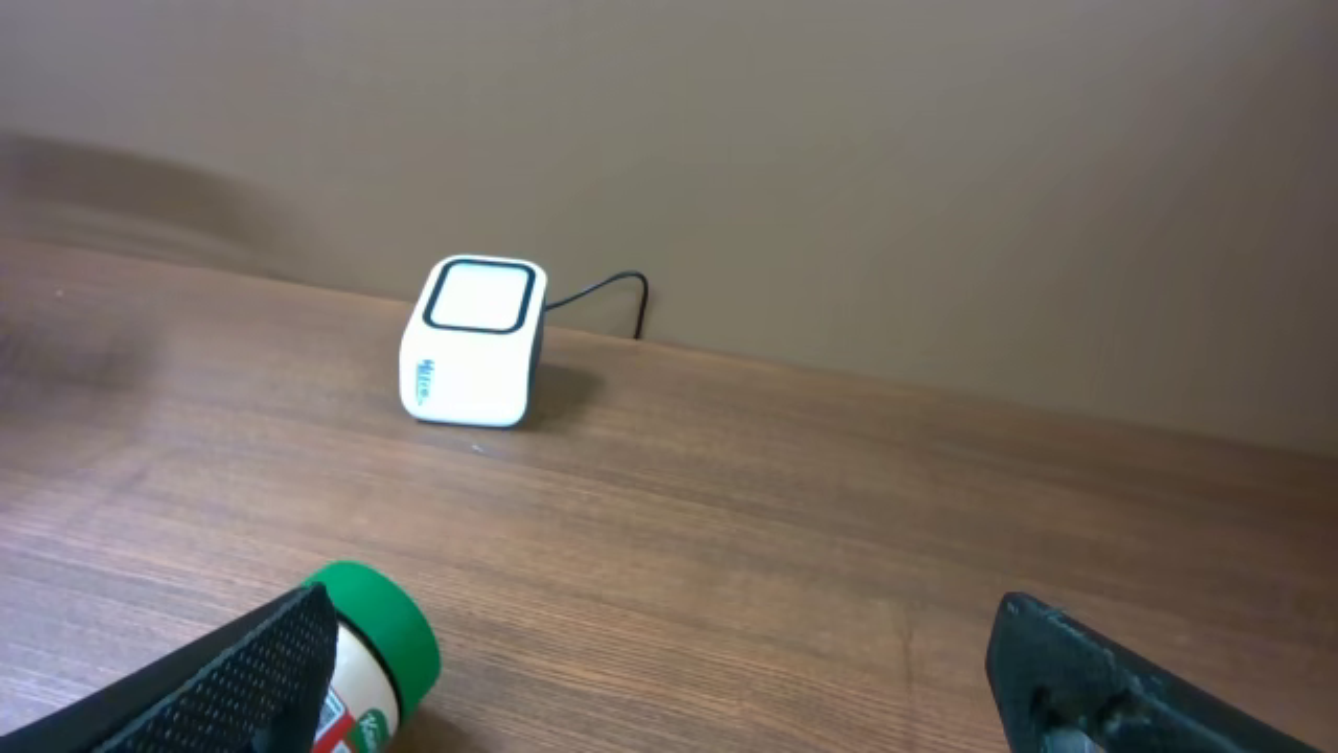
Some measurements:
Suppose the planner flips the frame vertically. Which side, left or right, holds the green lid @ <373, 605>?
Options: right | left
left
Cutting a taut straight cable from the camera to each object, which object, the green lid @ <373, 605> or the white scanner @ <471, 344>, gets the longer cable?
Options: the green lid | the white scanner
the white scanner
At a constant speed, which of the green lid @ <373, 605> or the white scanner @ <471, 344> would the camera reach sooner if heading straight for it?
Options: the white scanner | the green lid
the green lid
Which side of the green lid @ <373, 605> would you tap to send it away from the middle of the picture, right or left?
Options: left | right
right
